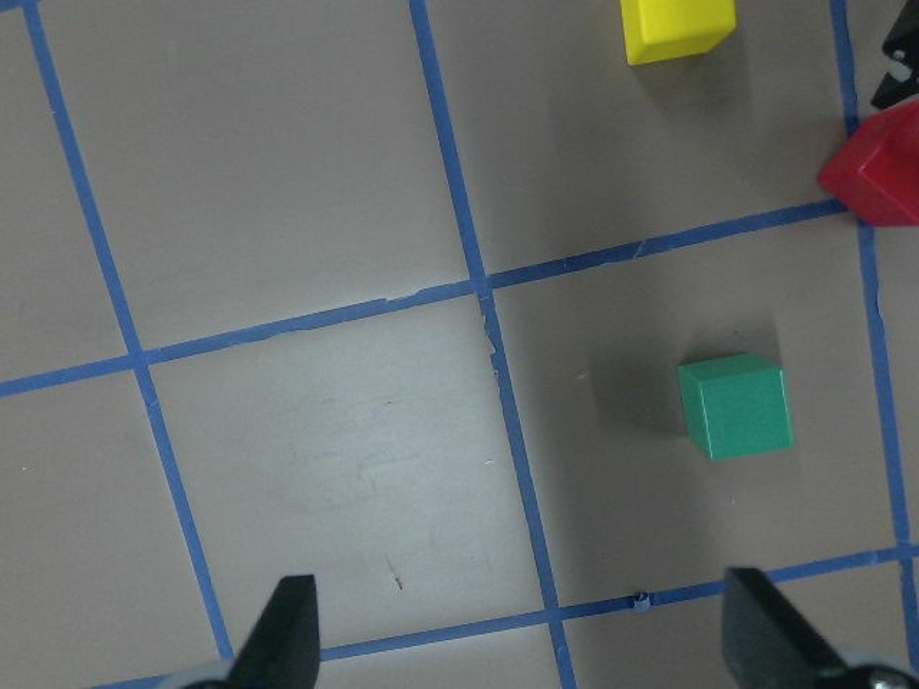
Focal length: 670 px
Aligning the claw with the green block at (735, 398) in the end effector's frame takes 14.4 centimetres right and 0.2 centimetres up.
Counting only the direction the gripper points, the red block at (872, 175) is ahead of the jaw tips by 21.9 centimetres.
Judging by the wrist camera, the tool tip reaches alignment with the red block at (872, 175) by moving up.
In the gripper's forward direction, the gap from the tips to the yellow block at (665, 29) measures 21.8 centimetres.
Seen from the wrist camera, the yellow block at (665, 29) sits off the gripper axis vertically, at 20.3 centimetres up.
To grasp the red block at (872, 175), the jaws have to slide right.
The lateral shift required before the jaws line up with the yellow block at (665, 29) is 9.3 centimetres right.
